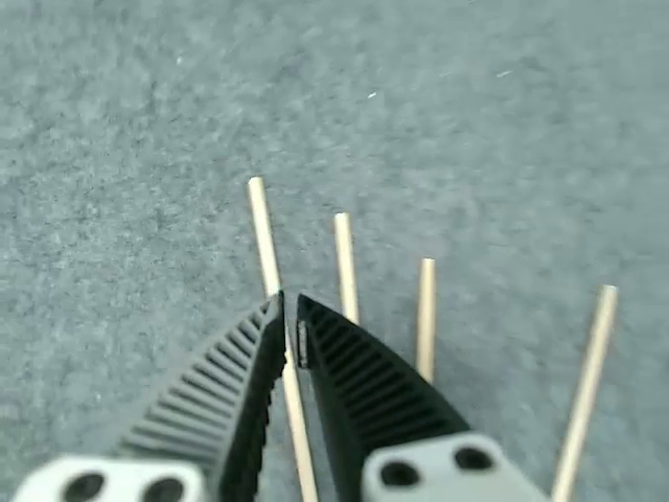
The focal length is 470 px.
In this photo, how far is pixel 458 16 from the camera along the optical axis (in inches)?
10.14

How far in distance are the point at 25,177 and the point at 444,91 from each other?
0.20m

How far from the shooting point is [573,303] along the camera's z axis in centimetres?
24.1

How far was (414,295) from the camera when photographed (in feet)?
0.73

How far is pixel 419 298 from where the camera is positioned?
222mm

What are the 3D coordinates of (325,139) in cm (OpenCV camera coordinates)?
(-0.3, -5.4, 22.6)

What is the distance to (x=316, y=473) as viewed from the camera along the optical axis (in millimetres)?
198

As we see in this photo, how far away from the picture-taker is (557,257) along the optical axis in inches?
9.60

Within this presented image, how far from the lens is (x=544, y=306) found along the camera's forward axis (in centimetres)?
23.7

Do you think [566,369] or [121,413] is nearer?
[121,413]

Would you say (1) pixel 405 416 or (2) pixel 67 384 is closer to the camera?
(1) pixel 405 416

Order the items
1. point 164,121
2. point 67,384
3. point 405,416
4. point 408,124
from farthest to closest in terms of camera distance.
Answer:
point 408,124
point 164,121
point 67,384
point 405,416

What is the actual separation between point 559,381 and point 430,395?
0.17 meters

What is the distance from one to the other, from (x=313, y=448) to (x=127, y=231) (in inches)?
4.70

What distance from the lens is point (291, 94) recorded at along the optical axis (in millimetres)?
226

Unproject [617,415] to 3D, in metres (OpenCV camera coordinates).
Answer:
(0.142, 0.082, 0.237)

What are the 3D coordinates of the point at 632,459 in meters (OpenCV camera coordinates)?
(0.150, 0.103, 0.235)

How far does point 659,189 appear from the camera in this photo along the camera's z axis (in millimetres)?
269

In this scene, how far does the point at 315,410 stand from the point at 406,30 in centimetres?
19.4

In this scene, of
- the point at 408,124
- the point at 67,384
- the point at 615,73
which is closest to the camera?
the point at 67,384

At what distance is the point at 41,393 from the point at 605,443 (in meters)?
0.25

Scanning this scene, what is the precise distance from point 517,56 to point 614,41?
72 millimetres

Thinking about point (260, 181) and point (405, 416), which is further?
point (260, 181)
